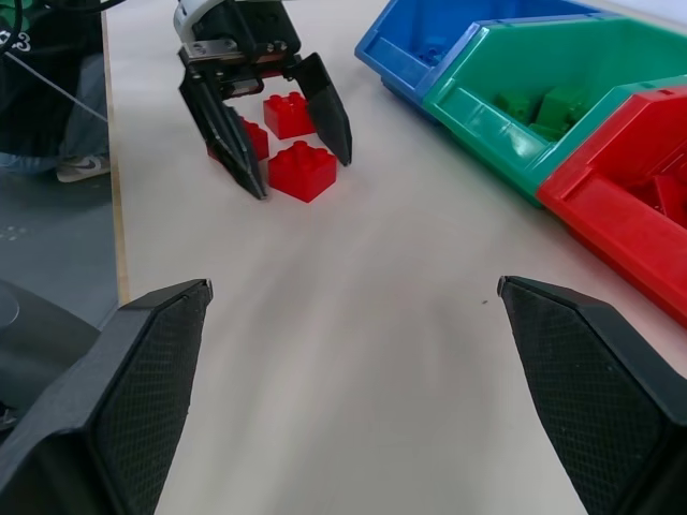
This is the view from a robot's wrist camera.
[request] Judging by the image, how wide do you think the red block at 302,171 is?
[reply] around 1.6 inches
